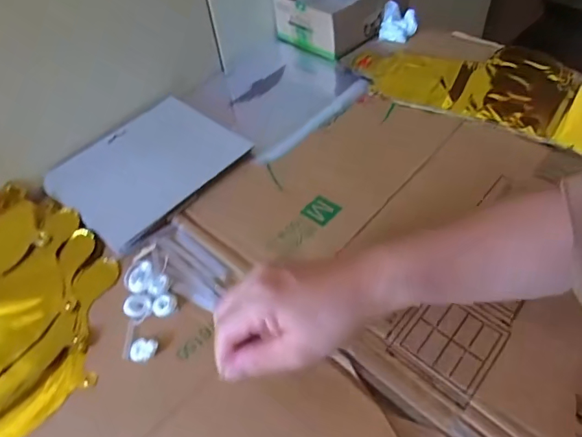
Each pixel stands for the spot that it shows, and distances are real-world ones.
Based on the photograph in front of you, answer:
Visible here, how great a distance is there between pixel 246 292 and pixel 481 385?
0.217 metres

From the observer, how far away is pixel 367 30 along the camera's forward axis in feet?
2.281

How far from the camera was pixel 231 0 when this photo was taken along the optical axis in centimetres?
101.6

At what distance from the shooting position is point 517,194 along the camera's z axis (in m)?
0.493

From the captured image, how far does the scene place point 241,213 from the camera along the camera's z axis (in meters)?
0.489

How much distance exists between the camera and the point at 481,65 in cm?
64.1

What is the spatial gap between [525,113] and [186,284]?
0.482m

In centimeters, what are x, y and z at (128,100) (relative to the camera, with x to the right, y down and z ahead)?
(-25.6, -18.6, 70.6)

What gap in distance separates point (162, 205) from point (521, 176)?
474mm

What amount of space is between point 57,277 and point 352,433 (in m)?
0.324

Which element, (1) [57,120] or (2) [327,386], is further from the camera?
(1) [57,120]

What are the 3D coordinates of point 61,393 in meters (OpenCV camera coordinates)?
(-0.192, 0.146, 0.384)

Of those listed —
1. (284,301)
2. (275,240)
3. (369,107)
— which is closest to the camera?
(284,301)

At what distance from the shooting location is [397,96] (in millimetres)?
624

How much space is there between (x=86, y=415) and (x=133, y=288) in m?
0.116

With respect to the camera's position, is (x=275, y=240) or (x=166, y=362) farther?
(x=275, y=240)

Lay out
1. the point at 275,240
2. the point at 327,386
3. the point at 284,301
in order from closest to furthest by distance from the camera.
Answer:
the point at 284,301, the point at 327,386, the point at 275,240

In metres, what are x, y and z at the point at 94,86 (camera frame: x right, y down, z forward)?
(-0.295, -0.199, 0.676)

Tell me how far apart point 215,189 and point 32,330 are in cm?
22.5

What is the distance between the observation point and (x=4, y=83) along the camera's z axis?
2.033ft

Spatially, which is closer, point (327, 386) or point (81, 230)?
point (327, 386)

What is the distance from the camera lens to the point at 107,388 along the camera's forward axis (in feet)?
1.273

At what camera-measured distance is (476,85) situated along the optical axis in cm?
62.3
